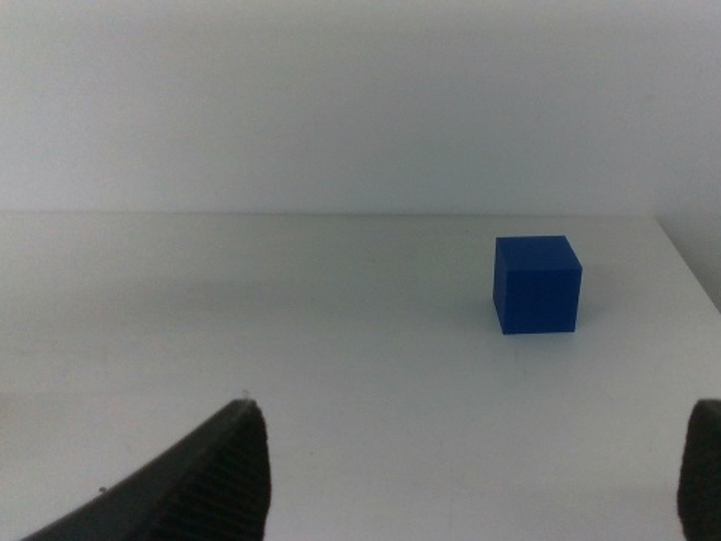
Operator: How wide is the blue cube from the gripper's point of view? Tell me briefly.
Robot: Width-wise, the blue cube comes in at 5.8 cm.
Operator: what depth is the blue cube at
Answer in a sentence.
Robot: By my estimate, the blue cube is 45.2 cm from the camera.
